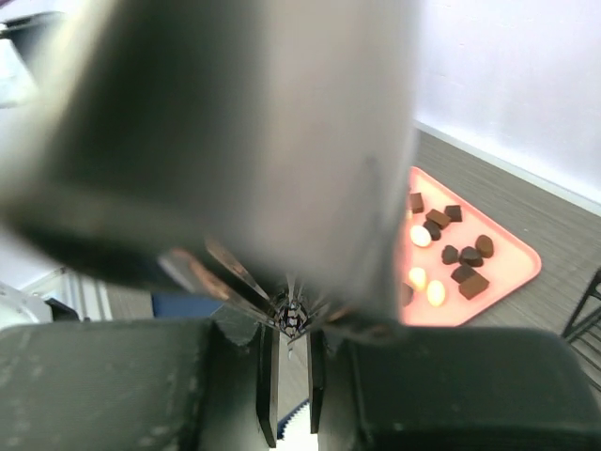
Find the distance between the surface at column 483, row 194 and the surface at column 569, row 14. (in m) Tell me briefly.
Answer:
It comes to 0.266 m.
which is deeper the surface at column 555, row 127 or the surface at column 569, row 14
Tell me briefly.
Answer:
The surface at column 555, row 127 is the farther one.
Give me the depth of the surface at column 123, row 317. (in m) Tell me briefly.
Answer:
0.624 m, roughly.
Answer this for the image: the surface at column 483, row 194 closer to the camera than the surface at column 576, row 59?
Answer:
no
camera to the surface at column 407, row 275 distance pls
(in m) Tell me briefly.
Answer:
I'd estimate 0.533 m.
What's the camera depth reading for the surface at column 555, row 56 in m? Tell me briefly.
Answer:
That's 0.505 m.
So how far is the surface at column 123, row 317 from the surface at column 407, row 275 in m? Tell me briefly.
Answer:
Estimated: 0.474 m.
Using depth, how far is the surface at column 555, row 56 from the surface at column 576, row 59 in m? Tell me briefly.
Answer:
0.027 m or so.
